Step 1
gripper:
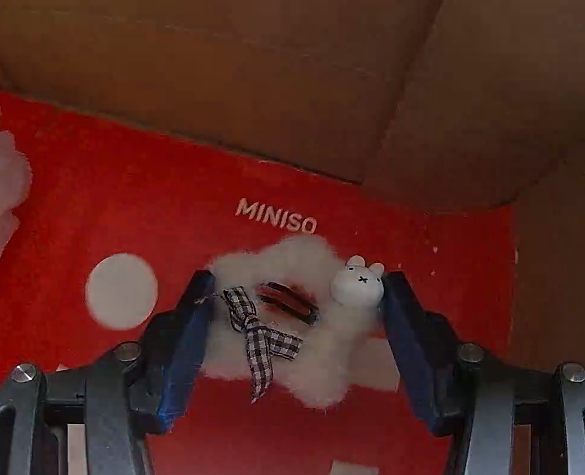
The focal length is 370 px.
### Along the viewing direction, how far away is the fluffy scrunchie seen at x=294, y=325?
4.4 inches.

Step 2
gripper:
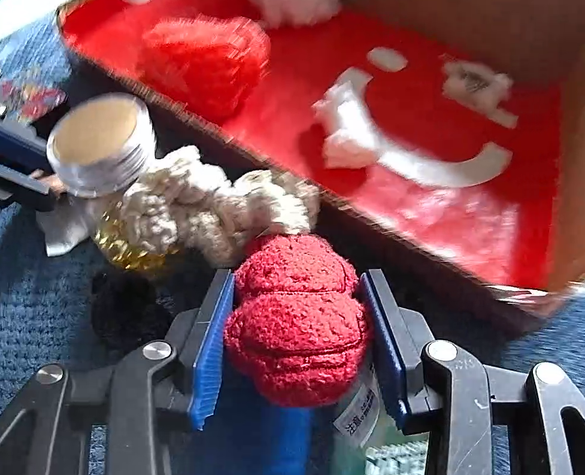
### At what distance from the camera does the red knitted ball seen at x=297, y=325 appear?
3.7 inches.

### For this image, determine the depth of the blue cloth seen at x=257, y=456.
4.8 inches.

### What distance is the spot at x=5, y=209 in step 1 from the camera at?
5.1 inches.

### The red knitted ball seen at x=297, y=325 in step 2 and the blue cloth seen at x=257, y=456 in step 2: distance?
2.7 inches.

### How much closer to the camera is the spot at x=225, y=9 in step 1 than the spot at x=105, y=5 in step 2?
5.5 inches.

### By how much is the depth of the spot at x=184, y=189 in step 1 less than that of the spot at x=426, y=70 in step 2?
4.7 inches.

